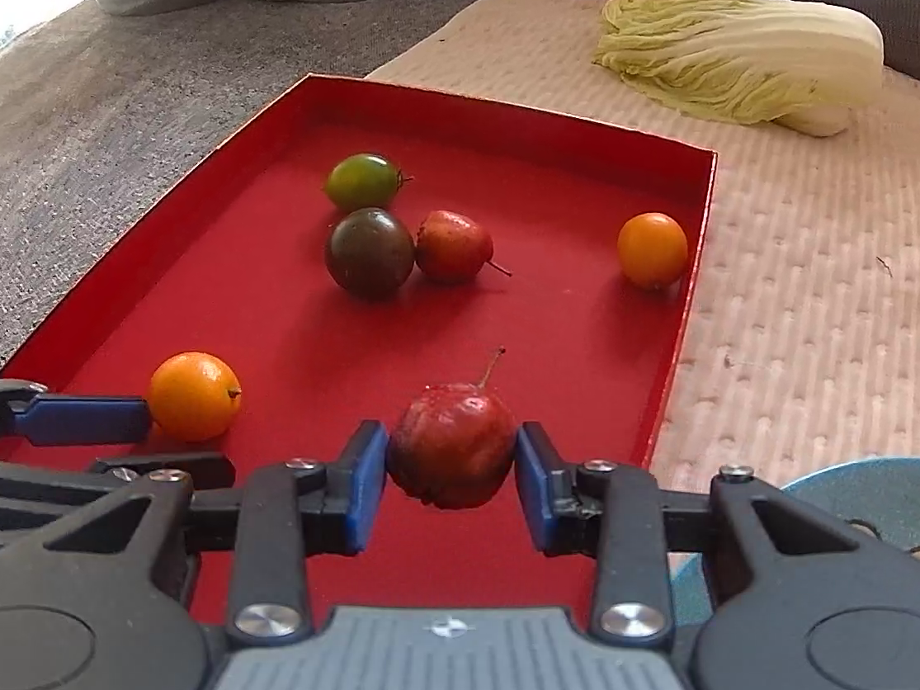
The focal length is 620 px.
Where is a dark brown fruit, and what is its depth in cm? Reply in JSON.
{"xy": [370, 252], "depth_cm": 25.0}
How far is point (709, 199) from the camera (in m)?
0.253
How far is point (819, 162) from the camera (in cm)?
31.4
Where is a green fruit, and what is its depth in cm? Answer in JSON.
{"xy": [362, 181], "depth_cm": 29.3}
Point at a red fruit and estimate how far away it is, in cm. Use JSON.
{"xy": [453, 246], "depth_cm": 25.6}
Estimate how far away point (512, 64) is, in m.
0.410
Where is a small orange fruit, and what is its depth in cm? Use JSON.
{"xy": [653, 248], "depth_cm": 24.7}
